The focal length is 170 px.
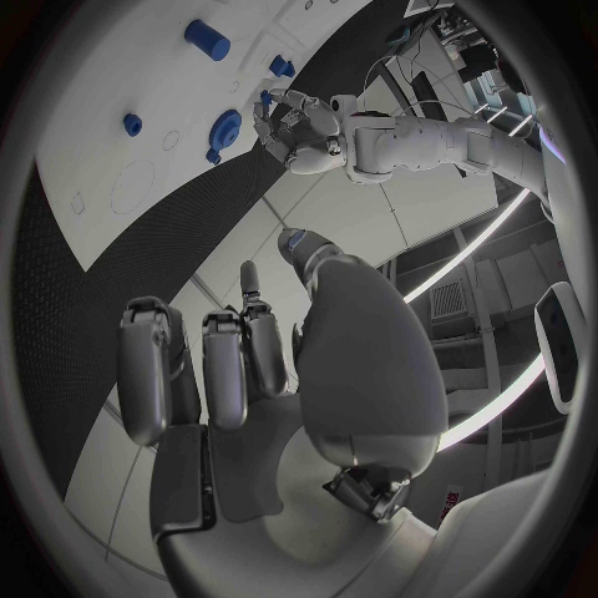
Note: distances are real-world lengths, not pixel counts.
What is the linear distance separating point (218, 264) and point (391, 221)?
54.95 inches

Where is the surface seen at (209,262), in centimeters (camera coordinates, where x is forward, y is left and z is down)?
(122.2, 67.6, -23.3)

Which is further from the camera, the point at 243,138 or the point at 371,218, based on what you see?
the point at 371,218

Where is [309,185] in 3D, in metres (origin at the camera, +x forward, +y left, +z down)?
(1.093, -0.104, -0.652)

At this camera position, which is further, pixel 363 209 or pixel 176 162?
pixel 363 209

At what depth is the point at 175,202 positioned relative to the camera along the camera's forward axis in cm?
25.2

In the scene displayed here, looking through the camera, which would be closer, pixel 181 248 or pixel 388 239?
pixel 181 248

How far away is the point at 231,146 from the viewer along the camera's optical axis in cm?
27.3

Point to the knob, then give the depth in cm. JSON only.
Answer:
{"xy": [224, 128], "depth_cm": 19.2}

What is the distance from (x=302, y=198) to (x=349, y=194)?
0.35m

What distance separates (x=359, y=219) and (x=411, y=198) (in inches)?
17.66

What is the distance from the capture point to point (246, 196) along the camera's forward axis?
0.69m

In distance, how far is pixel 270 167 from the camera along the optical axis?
643 mm

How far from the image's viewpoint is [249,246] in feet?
3.91

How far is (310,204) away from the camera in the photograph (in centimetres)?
115.3

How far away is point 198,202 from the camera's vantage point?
0.34m

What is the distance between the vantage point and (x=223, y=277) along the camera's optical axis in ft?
4.17

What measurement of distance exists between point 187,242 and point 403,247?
147.7cm
